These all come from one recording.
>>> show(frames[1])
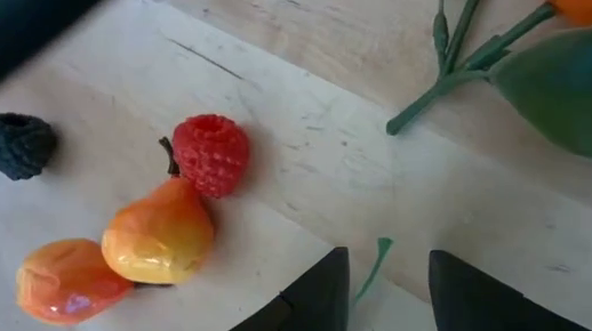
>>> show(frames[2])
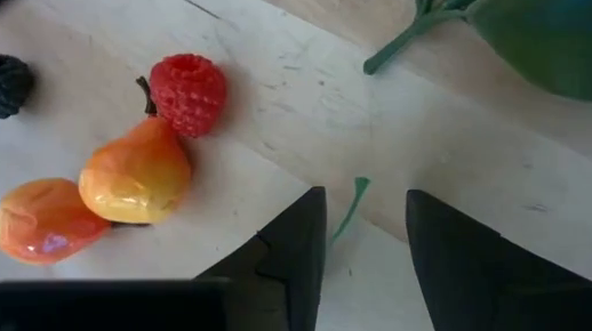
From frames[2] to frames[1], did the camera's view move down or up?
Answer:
up
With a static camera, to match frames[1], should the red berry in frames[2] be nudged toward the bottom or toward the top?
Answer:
toward the bottom
